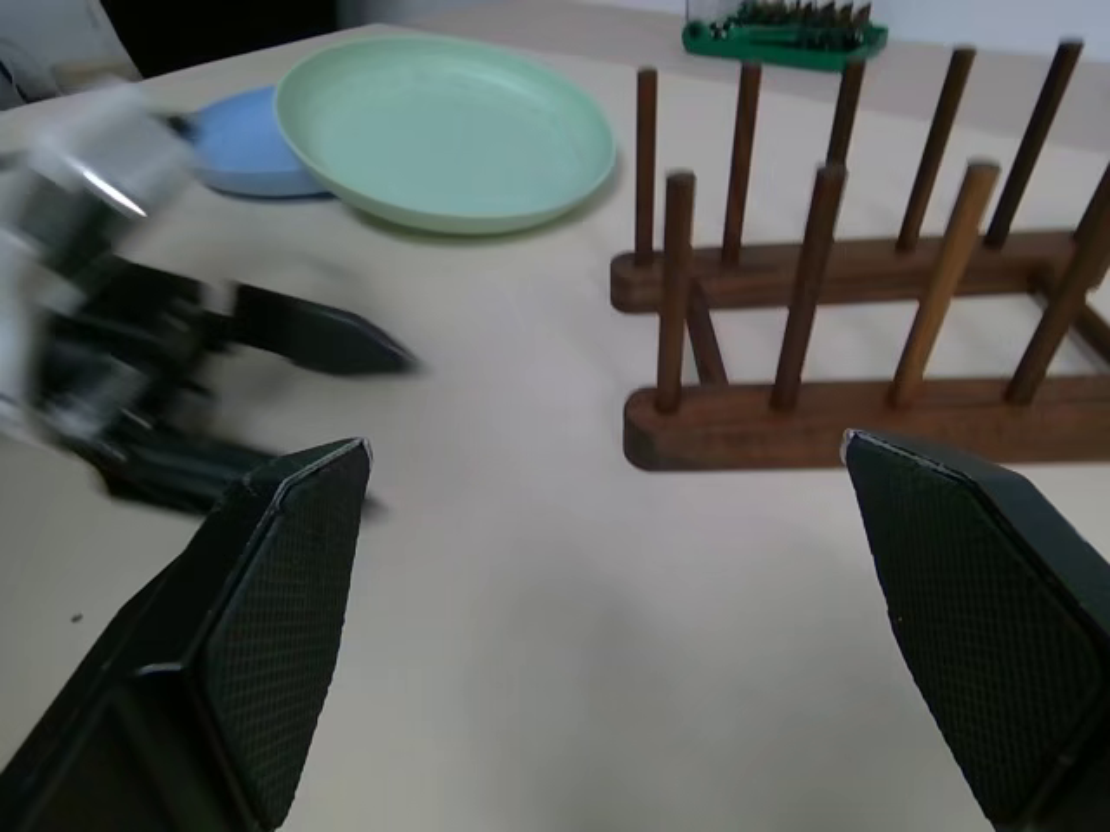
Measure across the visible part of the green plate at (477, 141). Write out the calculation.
Actual size ≈ 19.1 cm
Opposite edges: (274, 101), (610, 168)
Size in the image = √((610 − 274)² + (168 − 101)²) = 343 px
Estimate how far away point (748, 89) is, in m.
0.247
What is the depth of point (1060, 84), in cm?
24.5
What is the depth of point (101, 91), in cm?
17.8
